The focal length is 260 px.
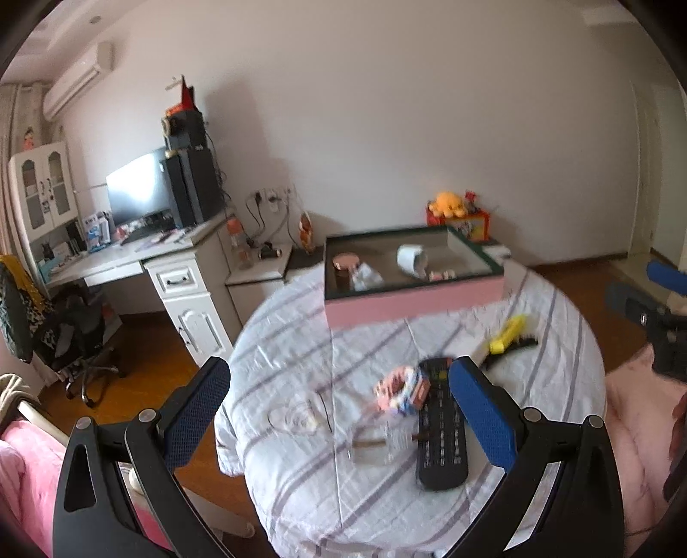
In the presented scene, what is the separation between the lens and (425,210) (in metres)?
1.442

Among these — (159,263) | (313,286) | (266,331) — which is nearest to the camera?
(266,331)

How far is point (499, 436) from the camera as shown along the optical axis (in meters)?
0.060

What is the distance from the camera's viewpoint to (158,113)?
109.1 cm

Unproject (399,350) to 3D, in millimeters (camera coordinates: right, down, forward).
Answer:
(79, 85, 321)

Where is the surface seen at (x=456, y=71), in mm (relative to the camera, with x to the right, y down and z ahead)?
(689, -1220, 1043)

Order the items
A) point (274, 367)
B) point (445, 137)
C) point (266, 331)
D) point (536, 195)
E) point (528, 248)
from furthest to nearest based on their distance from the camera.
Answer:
point (528, 248) > point (536, 195) > point (445, 137) > point (266, 331) > point (274, 367)

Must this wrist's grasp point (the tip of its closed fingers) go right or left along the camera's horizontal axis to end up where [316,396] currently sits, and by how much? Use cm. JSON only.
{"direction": "left", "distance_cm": 2.2}

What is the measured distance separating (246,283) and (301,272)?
0.270 m

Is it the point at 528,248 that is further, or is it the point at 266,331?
the point at 528,248

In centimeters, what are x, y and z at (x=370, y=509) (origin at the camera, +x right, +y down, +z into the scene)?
(2.8, 18.4, 15.5)

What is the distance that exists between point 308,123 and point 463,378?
1433mm

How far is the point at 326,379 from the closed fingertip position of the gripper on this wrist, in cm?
18.0

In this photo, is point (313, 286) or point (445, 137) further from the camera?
point (445, 137)

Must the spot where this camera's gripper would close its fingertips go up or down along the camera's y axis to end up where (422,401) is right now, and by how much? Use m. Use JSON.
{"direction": "down", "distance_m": 0.077}

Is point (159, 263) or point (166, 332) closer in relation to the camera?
point (159, 263)

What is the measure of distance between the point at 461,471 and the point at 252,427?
0.685 feet

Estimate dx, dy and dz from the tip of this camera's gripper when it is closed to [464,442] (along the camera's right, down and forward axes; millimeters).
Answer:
(110, 102, 46)

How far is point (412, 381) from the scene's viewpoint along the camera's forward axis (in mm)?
230

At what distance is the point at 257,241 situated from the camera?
4.898 ft

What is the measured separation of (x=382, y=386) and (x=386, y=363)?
0.168 ft

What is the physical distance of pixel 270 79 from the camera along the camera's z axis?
3.528 feet

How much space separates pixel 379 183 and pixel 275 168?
1.900 ft

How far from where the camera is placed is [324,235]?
4.929 feet

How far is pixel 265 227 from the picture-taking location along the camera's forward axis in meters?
1.457

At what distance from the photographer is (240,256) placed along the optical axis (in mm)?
1252

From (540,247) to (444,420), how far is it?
2.022 meters
